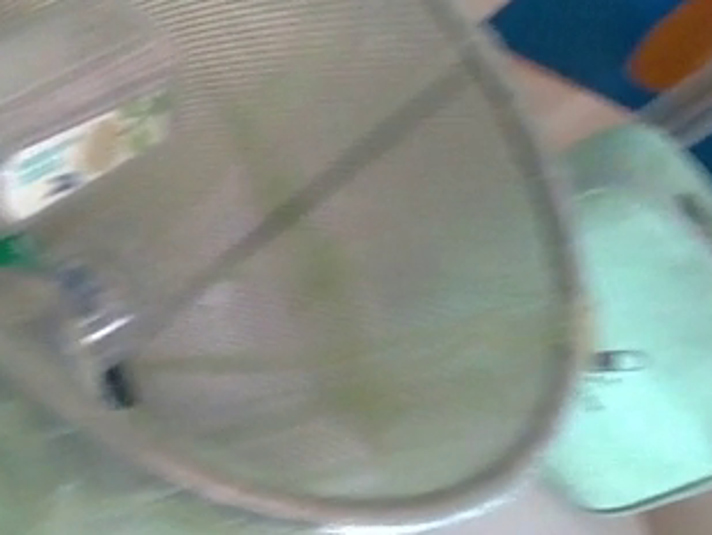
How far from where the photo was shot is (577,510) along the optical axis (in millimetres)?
751

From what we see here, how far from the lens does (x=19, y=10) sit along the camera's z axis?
0.345 m

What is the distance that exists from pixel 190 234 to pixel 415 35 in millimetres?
151

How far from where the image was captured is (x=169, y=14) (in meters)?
0.375

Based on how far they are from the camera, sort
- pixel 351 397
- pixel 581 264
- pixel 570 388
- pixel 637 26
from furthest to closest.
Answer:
pixel 637 26
pixel 351 397
pixel 581 264
pixel 570 388

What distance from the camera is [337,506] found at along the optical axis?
0.632ft

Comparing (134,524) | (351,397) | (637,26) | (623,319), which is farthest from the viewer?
(637,26)

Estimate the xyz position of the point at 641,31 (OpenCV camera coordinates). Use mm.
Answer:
(242, -200, 796)

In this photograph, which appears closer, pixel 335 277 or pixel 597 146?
pixel 335 277

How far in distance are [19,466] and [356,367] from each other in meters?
0.215

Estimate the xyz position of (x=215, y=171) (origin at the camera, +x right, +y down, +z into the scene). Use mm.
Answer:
(-66, -44, 422)

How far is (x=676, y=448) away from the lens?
2.185ft

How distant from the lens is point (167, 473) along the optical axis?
16.6 cm

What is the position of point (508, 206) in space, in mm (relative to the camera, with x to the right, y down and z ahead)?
(56, -22, 343)

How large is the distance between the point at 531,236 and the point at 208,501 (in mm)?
193

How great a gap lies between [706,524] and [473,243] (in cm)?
60.4

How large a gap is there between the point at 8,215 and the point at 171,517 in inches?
6.89

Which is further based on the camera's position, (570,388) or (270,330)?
(270,330)

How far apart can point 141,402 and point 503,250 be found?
0.236 m

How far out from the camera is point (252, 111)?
1.321ft

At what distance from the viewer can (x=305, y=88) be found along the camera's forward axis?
38.8 cm

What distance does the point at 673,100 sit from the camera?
0.890 m

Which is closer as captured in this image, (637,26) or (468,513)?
(468,513)
